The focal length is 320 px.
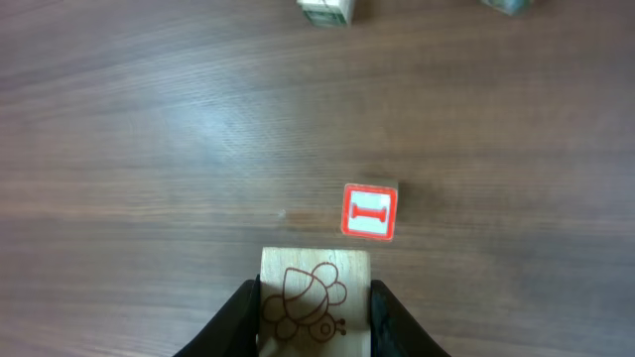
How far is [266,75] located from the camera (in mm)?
259

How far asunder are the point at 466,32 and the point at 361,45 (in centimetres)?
7.3

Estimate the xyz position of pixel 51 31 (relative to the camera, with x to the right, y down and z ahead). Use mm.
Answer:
(-256, -142, 310)

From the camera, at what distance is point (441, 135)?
0.757 feet

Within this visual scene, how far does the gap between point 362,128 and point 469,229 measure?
4.21 inches

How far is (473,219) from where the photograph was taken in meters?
0.23

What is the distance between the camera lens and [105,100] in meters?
0.30

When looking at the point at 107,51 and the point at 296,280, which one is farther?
the point at 107,51

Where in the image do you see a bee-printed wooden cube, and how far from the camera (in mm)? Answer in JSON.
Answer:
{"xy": [317, 270], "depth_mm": 90}

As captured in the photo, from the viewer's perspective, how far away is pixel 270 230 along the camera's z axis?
0.27 meters

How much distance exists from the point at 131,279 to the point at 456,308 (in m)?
0.29

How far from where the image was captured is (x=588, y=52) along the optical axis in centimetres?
20.5

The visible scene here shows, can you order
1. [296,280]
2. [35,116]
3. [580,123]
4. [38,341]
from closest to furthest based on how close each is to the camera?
1. [296,280]
2. [580,123]
3. [35,116]
4. [38,341]

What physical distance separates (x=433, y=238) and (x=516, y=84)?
0.396ft

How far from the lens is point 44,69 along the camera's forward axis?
31.6cm

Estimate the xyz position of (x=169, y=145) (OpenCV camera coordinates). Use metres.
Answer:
(-0.130, -0.029, 0.287)

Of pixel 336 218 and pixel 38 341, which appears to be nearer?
pixel 336 218

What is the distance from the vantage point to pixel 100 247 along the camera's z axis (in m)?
0.32
